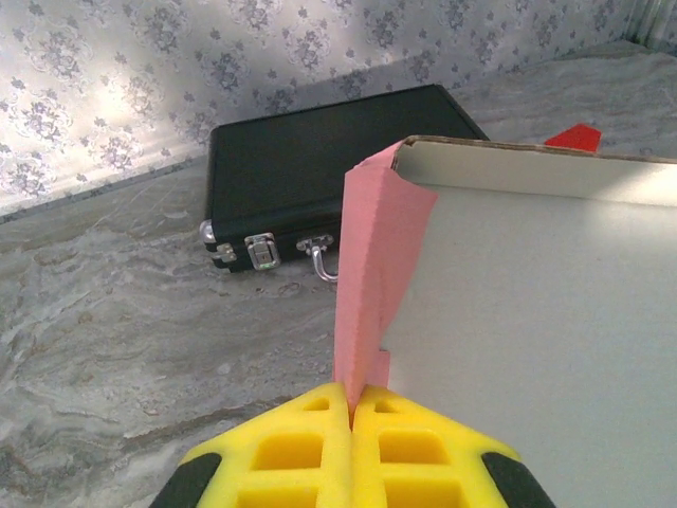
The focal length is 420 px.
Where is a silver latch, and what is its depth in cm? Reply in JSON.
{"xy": [261, 248], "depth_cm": 38.2}
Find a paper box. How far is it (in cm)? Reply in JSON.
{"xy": [509, 270], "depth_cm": 11.8}
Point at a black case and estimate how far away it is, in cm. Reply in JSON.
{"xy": [278, 166], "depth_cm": 42.7}
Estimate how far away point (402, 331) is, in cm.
11.4
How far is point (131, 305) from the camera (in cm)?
40.6
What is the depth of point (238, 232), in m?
0.38
